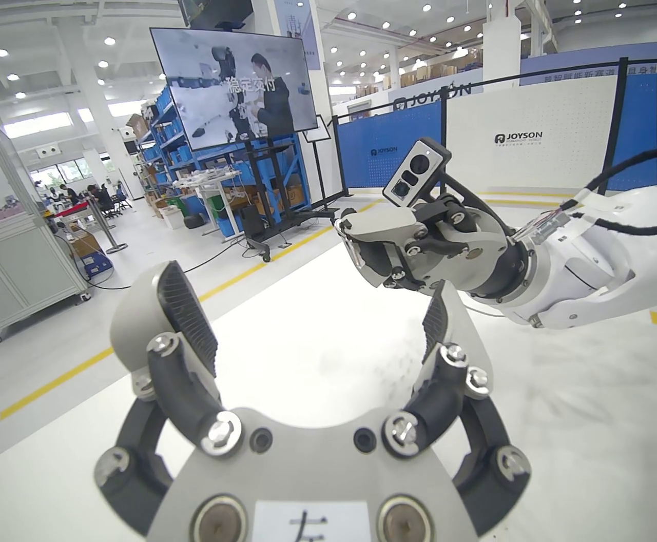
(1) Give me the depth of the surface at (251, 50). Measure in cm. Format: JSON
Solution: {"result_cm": 195.2}
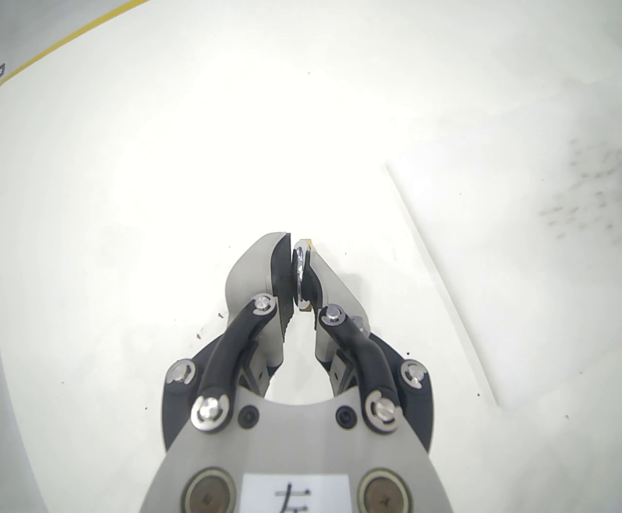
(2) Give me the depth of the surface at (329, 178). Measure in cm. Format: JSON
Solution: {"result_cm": 18.6}
